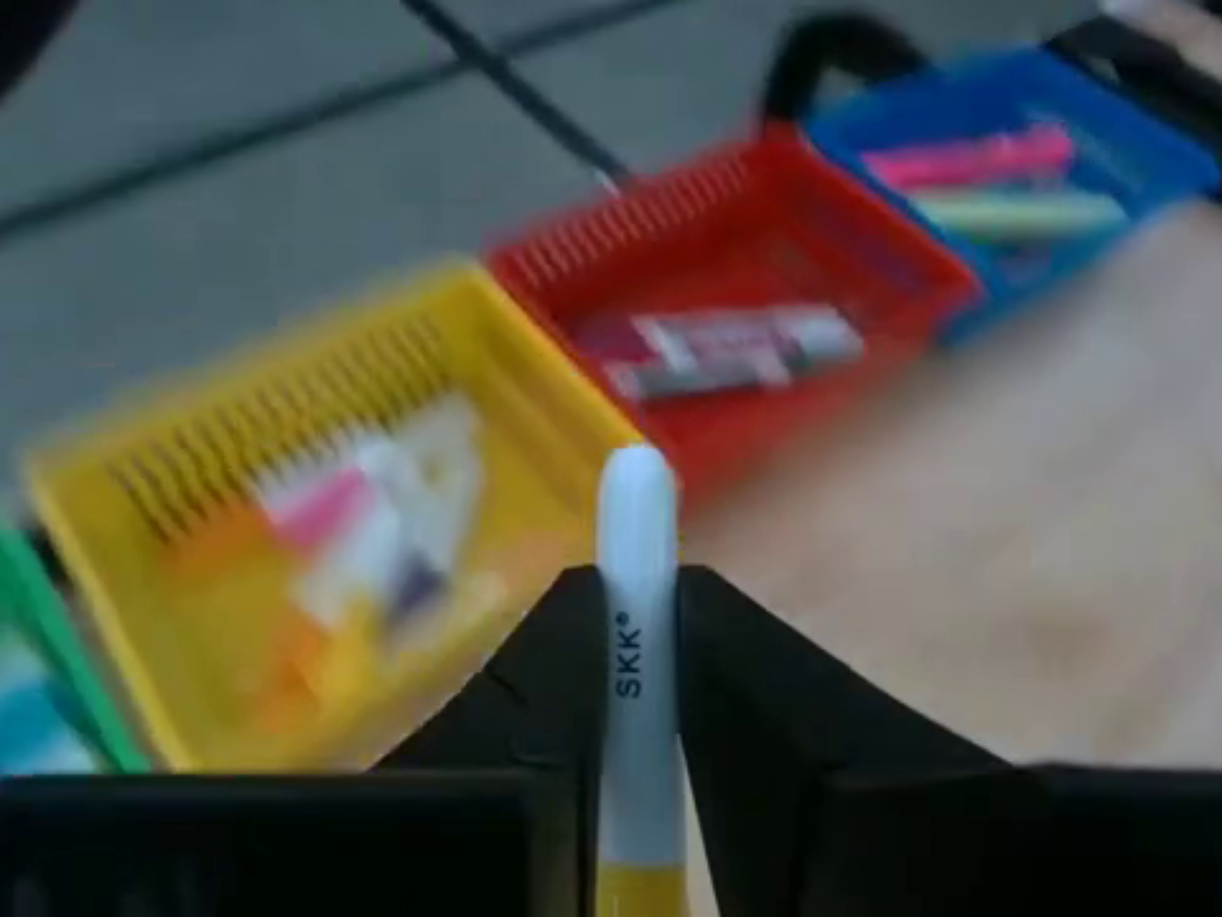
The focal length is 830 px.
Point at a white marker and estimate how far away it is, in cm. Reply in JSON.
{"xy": [640, 816], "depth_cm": 9.2}
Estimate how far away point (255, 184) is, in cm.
166.9
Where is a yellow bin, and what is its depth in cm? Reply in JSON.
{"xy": [141, 480], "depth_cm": 25.5}
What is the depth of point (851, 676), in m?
0.07
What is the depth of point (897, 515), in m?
0.31
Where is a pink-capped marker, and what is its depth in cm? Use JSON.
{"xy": [1001, 156], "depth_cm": 38.1}
